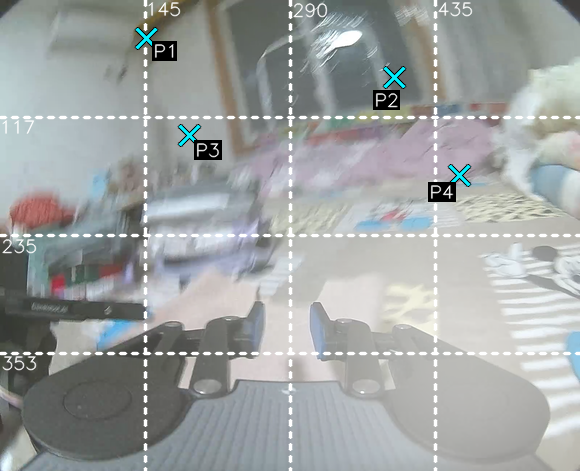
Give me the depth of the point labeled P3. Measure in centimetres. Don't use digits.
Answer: two hundred two centimetres
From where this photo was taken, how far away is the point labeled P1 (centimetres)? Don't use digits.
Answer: one hundred eighty-one centimetres
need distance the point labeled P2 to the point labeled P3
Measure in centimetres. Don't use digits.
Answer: one hundred sixty-two centimetres
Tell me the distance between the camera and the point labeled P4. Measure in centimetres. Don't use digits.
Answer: ninety-three centimetres
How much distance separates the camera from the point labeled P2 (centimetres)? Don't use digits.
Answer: one hundred thirty-two centimetres
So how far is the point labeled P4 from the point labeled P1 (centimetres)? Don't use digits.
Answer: two hundred eighty-eight centimetres
